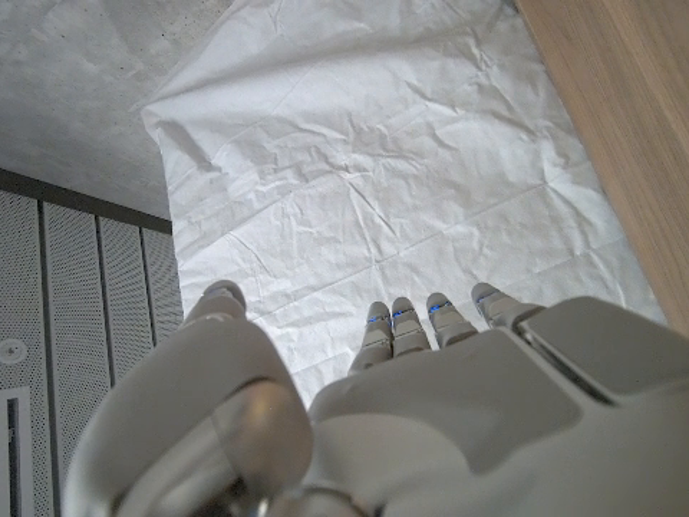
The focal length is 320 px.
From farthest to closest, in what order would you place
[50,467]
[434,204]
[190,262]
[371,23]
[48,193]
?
[48,193]
[50,467]
[190,262]
[371,23]
[434,204]

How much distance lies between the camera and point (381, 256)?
581mm

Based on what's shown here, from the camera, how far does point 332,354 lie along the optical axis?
0.586 metres

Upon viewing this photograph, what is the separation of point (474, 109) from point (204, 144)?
2.051ft

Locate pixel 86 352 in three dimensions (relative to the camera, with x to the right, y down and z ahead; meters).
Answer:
(-0.969, 0.326, 1.176)

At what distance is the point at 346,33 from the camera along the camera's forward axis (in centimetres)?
70.2

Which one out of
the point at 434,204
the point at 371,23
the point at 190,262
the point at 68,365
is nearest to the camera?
the point at 434,204

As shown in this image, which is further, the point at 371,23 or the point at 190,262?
the point at 190,262

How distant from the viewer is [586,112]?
454 mm

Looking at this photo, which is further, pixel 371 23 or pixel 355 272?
pixel 371 23

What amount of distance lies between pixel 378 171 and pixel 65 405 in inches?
49.89

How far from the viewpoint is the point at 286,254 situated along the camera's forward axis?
65.7cm

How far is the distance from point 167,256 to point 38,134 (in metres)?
0.717

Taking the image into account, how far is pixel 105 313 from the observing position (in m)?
1.289

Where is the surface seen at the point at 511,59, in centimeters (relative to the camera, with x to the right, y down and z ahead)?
(27.7, -30.2, 54.4)

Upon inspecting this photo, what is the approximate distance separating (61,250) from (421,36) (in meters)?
1.423

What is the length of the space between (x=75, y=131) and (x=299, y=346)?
110.2 cm

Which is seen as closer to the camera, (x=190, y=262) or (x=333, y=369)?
(x=333, y=369)

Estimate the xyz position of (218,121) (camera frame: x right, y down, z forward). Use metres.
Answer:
(-0.311, -0.310, 0.802)

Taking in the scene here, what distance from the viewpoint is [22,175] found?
1201mm

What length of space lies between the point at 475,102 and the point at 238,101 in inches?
21.23

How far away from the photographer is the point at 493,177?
1.757ft

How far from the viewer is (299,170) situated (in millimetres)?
678
